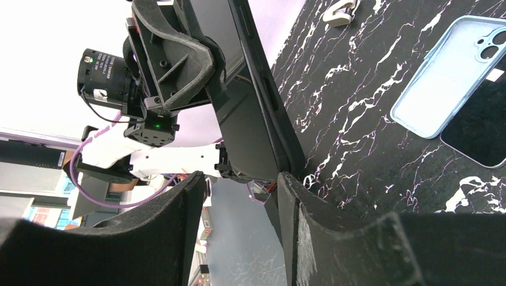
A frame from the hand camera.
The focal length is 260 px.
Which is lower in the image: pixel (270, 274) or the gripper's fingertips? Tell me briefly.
In the image, pixel (270, 274) appears lower than the gripper's fingertips.
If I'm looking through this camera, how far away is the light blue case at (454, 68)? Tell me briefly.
The light blue case sits 0.324 m from the camera.
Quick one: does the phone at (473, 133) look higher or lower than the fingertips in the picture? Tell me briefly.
In the picture, the phone at (473, 133) appears higher than the fingertips.
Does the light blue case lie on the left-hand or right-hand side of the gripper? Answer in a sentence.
The light blue case is positioned to the gripper's right.
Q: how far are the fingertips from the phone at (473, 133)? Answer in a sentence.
Right now, the phone at (473, 133) is 0.298 m from the gripper tips.
